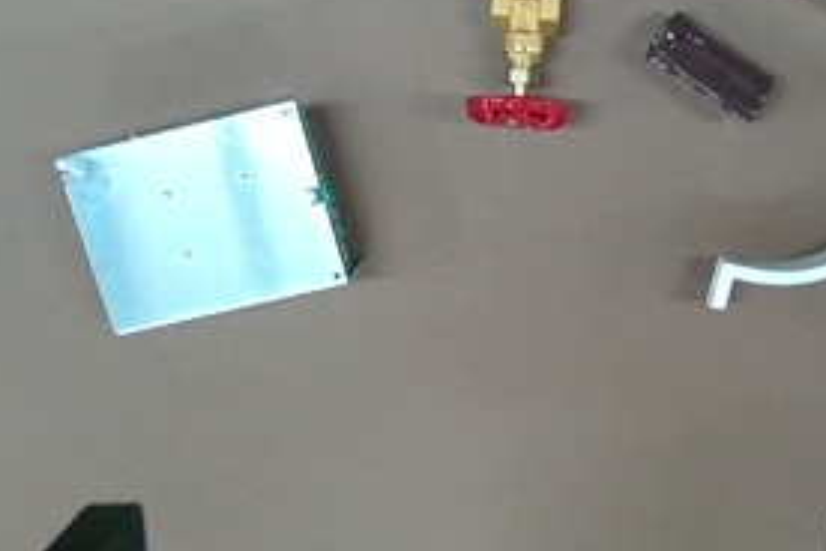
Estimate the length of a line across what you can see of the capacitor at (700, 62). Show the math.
Real size ≈ 6.6 cm
Edge pixels: (656, 31), (763, 107)
Apparent size = √((763 - 656)² + (107 - 31)²) = 131 px
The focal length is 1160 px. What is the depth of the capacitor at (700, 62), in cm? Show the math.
Distance = focal length × real size / apparent size = 1160 × 6.6 / 131 = 58.4 cm
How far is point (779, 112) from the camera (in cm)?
60.9
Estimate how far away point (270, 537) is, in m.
0.667
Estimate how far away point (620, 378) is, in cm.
64.1
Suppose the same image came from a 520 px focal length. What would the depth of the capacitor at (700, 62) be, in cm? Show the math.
Distance = focal length × real size / apparent size = 520 × 6.6 / 131 = 26.2 cm
